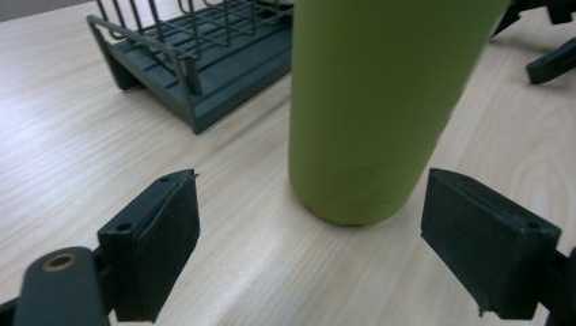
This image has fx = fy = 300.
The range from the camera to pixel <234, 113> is 8.9 inches.
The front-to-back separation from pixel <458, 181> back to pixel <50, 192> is 3.2 inches.
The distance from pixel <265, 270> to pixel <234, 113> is 5.0 inches.
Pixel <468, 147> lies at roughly 8.1 inches from the camera.
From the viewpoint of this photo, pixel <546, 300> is 2.4 inches away.
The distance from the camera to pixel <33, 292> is 2.0 inches.
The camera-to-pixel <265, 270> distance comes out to 5.5 inches.
